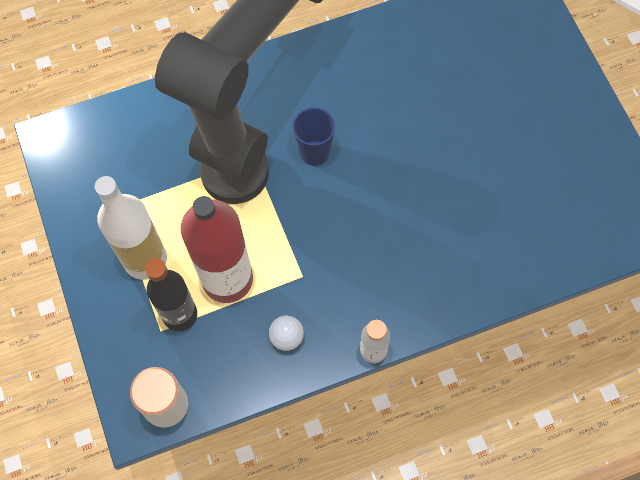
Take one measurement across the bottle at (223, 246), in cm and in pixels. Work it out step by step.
Physical span ≈ 8.3 cm
Endpoints: (191, 257), (244, 240)
Span in the image = √((244 - 191)² + (257 - 240)²) = 56 px
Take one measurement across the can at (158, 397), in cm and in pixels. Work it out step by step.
Physical span ≈ 7.0 cm
Endpoints: (142, 414), (176, 380)
Span in the image = √((176 - 142)² + (414 - 380)²) = 48 px
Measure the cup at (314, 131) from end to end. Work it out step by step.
Physical span ≈ 10.6 cm
Endpoints: (314, 107), (314, 165)
Span in the image = 165 - 107 = 58 px
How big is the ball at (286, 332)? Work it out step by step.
Physical span ≈ 5.3 cm
Endpoints: (274, 345), (297, 321)
Span in the image = √((297 - 274)² + (345 - 321)²) = 33 px
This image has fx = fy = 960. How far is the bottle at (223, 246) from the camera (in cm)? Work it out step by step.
Depth = focal length × physical span / span in the image = 960 × 8.3 / 56 = 142.3 cm
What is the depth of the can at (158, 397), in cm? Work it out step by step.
Depth = focal length × physical span / span in the image = 960 × 7.0 / 48 = 140.0 cm
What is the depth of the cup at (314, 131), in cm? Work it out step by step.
Depth = focal length × physical span / span in the image = 960 × 10.6 / 58 = 175.4 cm
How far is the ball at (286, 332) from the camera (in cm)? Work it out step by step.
Depth = focal length × physical span / span in the image = 960 × 5.3 / 33 = 154.2 cm
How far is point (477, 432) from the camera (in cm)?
222.2
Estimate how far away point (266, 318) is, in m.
1.598
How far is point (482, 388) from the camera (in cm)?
226.0
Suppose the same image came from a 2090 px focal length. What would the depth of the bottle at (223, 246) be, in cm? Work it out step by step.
Depth = focal length × physical span / span in the image = 2090 × 8.3 / 56 = 309.8 cm
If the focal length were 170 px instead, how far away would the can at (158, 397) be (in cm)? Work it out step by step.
Depth = focal length × physical span / span in the image = 170 × 7.0 / 48 = 24.8 cm
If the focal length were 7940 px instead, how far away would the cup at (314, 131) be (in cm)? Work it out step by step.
Depth = focal length × physical span / span in the image = 7940 × 10.6 / 58 = 1451.1 cm
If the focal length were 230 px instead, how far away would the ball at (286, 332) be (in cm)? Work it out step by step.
Depth = focal length × physical span / span in the image = 230 × 5.3 / 33 = 36.9 cm
